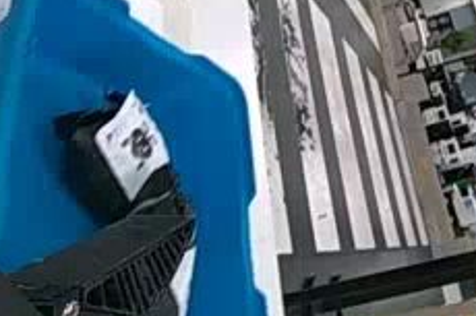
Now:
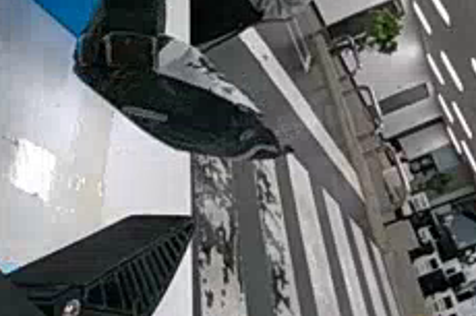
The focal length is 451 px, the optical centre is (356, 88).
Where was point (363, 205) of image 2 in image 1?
[379, 56]
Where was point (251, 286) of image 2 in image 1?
[278, 116]
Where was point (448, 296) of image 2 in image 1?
[451, 143]
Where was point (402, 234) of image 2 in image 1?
[415, 86]
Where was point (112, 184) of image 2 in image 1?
out of view
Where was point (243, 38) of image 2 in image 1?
out of view
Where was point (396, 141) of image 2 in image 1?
out of view
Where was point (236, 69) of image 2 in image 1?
out of view
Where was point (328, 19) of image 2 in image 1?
out of view
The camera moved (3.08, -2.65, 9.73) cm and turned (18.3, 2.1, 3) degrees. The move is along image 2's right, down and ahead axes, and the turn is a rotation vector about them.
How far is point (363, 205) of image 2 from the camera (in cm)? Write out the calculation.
Match in image 1: (379, 56)
Lens distortion: small
Without the rotation = (379, 56) rotated by (-18.3, -2.1, -3) degrees = (365, 202)
Parallax in y = 202 − 205 = -3 px, too small to triangulate
Estimated depth ≈ 670.1 cm
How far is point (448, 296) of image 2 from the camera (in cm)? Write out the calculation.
Match in image 1: (451, 143)
Lens distortion: small
Without the rotation = (451, 143) rotated by (-18.3, -2.1, -3) degrees = (449, 294)
Parallax in y = 294 − 296 = -2 px, too small to triangulate
Estimated depth ≈ 884.4 cm
